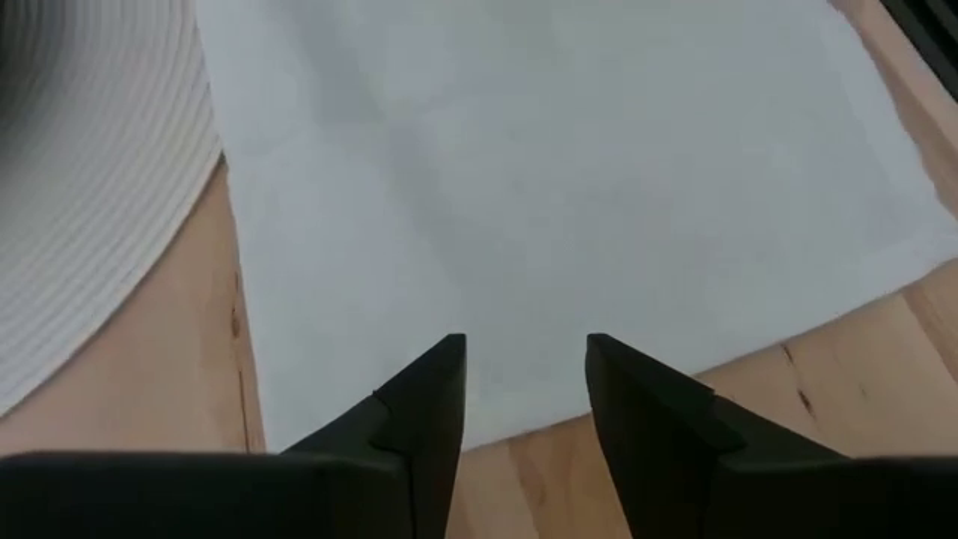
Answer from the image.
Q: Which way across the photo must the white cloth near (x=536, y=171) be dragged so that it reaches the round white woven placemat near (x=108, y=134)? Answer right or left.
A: Left.
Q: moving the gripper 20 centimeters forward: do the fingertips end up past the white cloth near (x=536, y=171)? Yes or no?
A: Yes.
